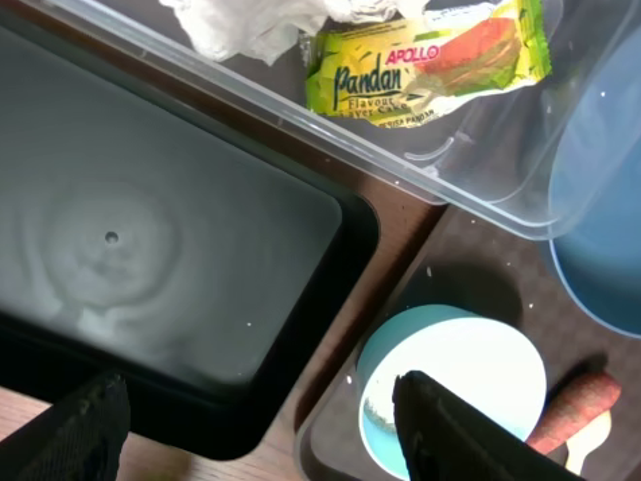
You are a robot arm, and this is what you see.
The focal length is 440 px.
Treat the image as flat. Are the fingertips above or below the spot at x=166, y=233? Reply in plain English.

The fingertips appear below the spot at x=166, y=233 in the image.

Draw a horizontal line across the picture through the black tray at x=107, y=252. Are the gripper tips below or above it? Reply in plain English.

The gripper tips appear below the black tray at x=107, y=252 in the picture.

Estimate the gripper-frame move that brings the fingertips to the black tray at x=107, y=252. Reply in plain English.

The fingertips will meet the black tray at x=107, y=252 after a gripper-frame move of 9.4 cm left, 5.4 cm down and 16.9 cm forward.

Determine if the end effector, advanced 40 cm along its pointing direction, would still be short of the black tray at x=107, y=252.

No

